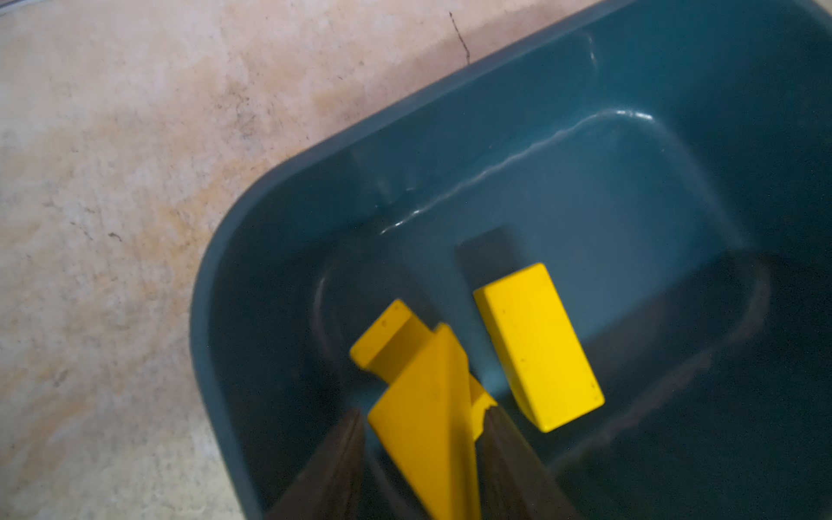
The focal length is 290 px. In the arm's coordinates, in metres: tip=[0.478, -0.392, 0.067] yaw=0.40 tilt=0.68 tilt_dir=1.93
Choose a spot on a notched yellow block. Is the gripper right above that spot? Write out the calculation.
Notched yellow block: at (387, 342)
Where the gripper would land: (420, 422)
Error right in the picture ≈ -0.012 m
Error up in the picture ≈ 0.023 m
Picture right, in the arm's axes = (cos(yaw), sin(yaw)) = (cos(0.40), sin(0.40)) = (0.921, 0.389)
Picture up, in the arm's axes = (-sin(yaw), cos(yaw)) = (-0.389, 0.921)
Move = error right × picture right + error up × picture up = -0.012 × (0.921, 0.389) + 0.023 × (-0.389, 0.921) = (-0.020, 0.017) m
Target = tip + move = (0.478, -0.392) + (-0.020, 0.017) = (0.458, -0.375) m
Length of the move = √((-0.020)² + 0.017²) = 0.026 m
Lined up (within 0.02 m)? 0.026 ≥ 0.02, so no
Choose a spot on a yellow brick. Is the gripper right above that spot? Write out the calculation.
Yellow brick: at (538, 347)
Where the gripper would land: (420, 422)
Error right in the picture ≈ 0.049 m
Error up in the picture ≈ 0.021 m
Picture right, in the arm's axes = (cos(yaw), sin(yaw)) = (cos(0.40), sin(0.40)) = (0.921, 0.389)
Picture up, in the arm's axes = (-sin(yaw), cos(yaw)) = (-0.389, 0.921)
Move = error right × picture right + error up × picture up = 0.049 × (0.921, 0.389) + 0.021 × (-0.389, 0.921) = (0.037, 0.038) m
Target = tip + move = (0.478, -0.392) + (0.037, 0.038) = (0.515, -0.354) m
Length of the move = √(0.037² + 0.038²) = 0.053 m
Lined up (within 0.02 m)? 0.053 ≥ 0.02, so no
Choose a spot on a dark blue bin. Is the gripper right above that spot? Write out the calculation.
Dark blue bin: at (316, 153)
Where the gripper would land: (420, 422)
Error right in the picture ≈ -0.033 m
Error up in the picture ≈ 0.078 m
Picture right, in the arm's axes = (cos(yaw), sin(yaw)) = (cos(0.40), sin(0.40)) = (0.921, 0.389)
Picture up, in the arm's axes = (-sin(yaw), cos(yaw)) = (-0.389, 0.921)
Move = error right × picture right + error up × picture up = -0.033 × (0.921, 0.389) + 0.078 × (-0.389, 0.921) = (-0.061, 0.059) m
Target = tip + move = (0.478, -0.392) + (-0.061, 0.059) = (0.417, -0.333) m
Length of the move = √((-0.061)² + 0.059²) = 0.085 m
Lined up (within 0.02 m)? 0.085 ≥ 0.02, so no
